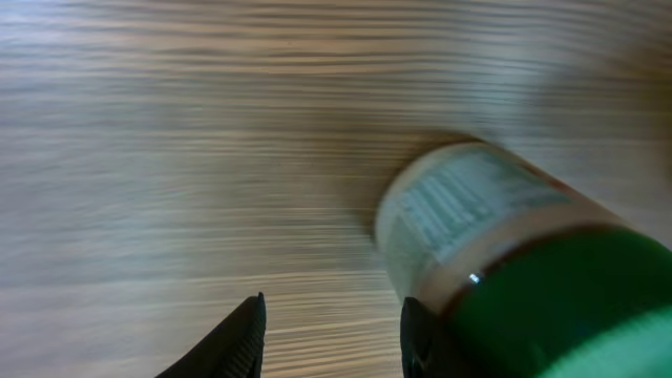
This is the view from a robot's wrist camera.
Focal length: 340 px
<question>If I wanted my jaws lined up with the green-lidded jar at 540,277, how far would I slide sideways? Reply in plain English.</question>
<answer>The lateral shift required before the jaws line up with the green-lidded jar at 540,277 is 1.9 inches to the right.</answer>
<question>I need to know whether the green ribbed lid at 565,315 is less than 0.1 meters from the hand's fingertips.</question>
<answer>Yes.</answer>
